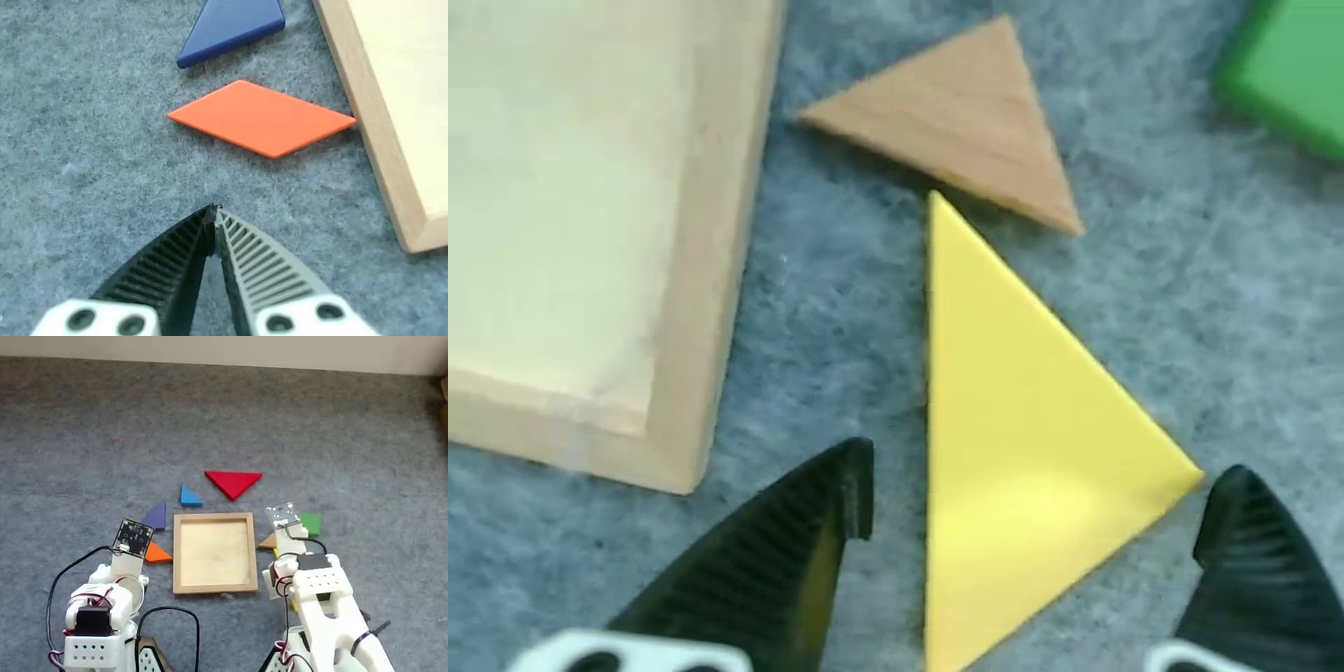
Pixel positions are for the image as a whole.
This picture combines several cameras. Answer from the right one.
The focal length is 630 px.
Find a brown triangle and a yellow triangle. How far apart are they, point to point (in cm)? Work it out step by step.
Brown triangle: pixel (959, 118), depth ≈ 9.5 cm
Yellow triangle: pixel (1007, 406), depth ≈ 10.9 cm
Gap in the image plane ≈ 4.6 cm
Depth gap = 10.9 − 9.5 = 1.4 cm
Total distance = √(gap in the image plane² + depth gap²) = √(4.6² + 1.4²) = 4.8 cm
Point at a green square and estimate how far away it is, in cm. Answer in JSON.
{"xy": [1287, 72], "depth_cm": 9.3}
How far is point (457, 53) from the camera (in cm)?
9.9
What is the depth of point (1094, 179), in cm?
10.6
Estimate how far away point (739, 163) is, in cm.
9.8
